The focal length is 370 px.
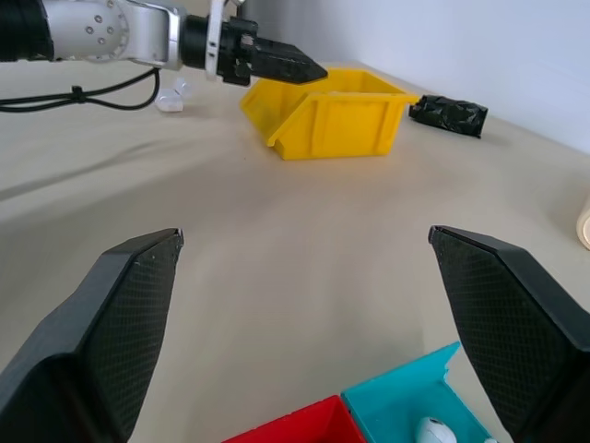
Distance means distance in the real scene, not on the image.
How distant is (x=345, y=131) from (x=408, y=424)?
12.03 inches

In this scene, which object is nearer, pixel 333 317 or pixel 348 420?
pixel 348 420

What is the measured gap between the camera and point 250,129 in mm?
477

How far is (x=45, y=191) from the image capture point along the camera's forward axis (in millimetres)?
314

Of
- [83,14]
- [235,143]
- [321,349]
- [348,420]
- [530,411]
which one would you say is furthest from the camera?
[235,143]

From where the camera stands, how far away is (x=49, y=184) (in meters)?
0.324

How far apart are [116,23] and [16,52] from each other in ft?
0.262

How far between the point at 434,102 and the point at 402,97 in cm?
20.1

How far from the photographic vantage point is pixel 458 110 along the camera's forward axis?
1.832 feet

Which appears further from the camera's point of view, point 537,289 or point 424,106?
point 424,106

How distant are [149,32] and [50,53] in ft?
0.270

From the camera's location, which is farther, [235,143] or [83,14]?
[235,143]

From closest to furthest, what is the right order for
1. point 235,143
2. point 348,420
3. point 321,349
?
point 348,420 → point 321,349 → point 235,143

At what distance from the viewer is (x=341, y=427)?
0.480 feet

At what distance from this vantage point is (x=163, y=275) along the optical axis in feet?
0.293

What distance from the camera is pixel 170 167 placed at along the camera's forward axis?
1.228 ft

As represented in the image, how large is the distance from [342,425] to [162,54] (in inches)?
12.97

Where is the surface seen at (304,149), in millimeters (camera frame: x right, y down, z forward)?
(17, -81, 407)

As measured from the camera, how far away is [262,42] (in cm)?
33.8

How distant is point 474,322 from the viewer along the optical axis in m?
0.080

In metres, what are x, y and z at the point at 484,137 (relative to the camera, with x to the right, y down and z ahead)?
(0.314, -0.136, 0.581)

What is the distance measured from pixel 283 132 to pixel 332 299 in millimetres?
204

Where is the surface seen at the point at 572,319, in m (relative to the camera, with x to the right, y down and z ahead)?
(0.047, 0.016, 0.060)
